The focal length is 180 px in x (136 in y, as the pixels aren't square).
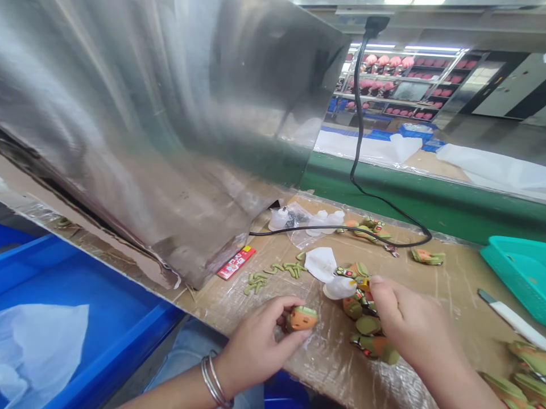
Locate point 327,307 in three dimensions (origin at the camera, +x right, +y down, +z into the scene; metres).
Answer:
(0.090, 0.226, 0.302)

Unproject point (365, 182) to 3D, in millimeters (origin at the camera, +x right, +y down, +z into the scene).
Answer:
(332, -104, 638)

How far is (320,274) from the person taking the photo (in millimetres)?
339

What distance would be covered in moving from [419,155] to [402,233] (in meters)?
0.778

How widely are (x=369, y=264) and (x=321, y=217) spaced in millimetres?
162

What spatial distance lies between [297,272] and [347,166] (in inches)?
23.94

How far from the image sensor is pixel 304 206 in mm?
494

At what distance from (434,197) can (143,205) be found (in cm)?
81.2

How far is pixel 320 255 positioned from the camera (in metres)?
0.367

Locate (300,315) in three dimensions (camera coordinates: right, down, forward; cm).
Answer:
(3.6, 19.2, 23.9)

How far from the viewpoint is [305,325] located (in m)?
0.234

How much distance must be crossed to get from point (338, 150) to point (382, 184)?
33.9 cm

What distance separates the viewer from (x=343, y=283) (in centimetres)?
26.3

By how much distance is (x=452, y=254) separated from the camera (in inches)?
16.54

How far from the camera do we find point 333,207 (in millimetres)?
499

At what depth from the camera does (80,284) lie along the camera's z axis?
50.0 cm

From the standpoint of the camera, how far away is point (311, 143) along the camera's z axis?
407mm
